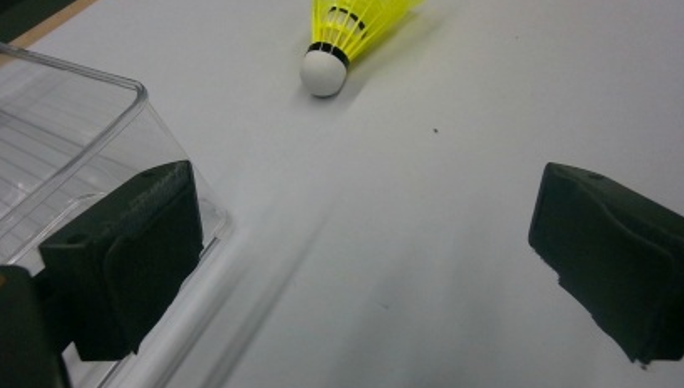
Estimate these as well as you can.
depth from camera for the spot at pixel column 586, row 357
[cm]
12 cm
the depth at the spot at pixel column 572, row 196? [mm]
78 mm
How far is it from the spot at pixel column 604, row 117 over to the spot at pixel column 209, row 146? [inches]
8 in
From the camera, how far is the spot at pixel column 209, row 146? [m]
0.21 m
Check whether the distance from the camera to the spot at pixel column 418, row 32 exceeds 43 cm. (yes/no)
No
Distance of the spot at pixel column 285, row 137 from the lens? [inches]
8 in
